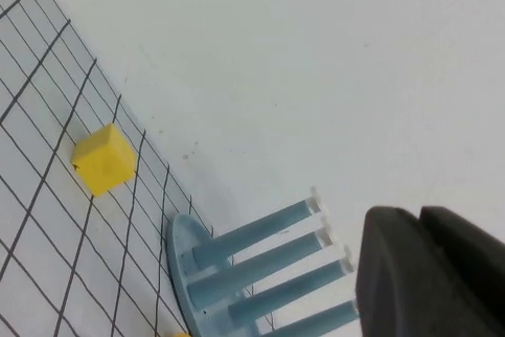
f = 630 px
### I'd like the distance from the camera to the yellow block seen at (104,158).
46.6 centimeters

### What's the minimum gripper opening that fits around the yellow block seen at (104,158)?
4.4 centimeters

